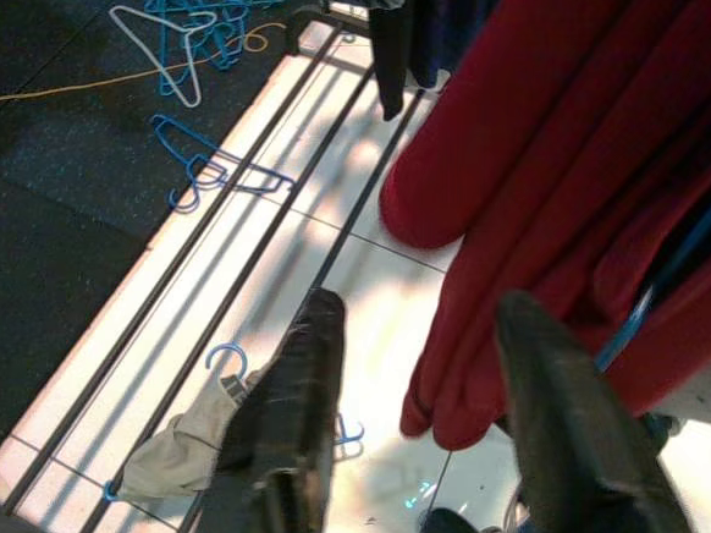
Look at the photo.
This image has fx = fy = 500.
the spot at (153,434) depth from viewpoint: 75.6 centimeters
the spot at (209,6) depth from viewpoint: 113.6 centimeters
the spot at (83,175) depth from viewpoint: 95.0 centimeters
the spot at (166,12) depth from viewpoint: 112.4 centimeters
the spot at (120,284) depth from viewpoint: 87.7 centimeters
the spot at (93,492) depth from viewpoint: 73.4 centimeters
